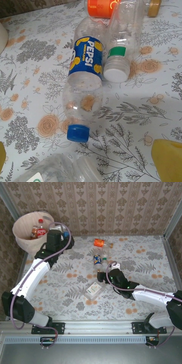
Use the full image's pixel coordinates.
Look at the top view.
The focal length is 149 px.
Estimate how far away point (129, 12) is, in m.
0.28
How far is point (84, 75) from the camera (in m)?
0.22
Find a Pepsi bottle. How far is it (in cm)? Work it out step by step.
Pixel: (85, 75)
Opposite edges: (67, 78), (101, 80)
Span in pixels = √((101 - 67)² + (80 - 78)²) = 34 px
Actual span ≈ 5.2 cm
Depth = focal length · actual span / span in pixels = 149 · 5.2 / 34 = 22.8 cm
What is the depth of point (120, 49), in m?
0.24
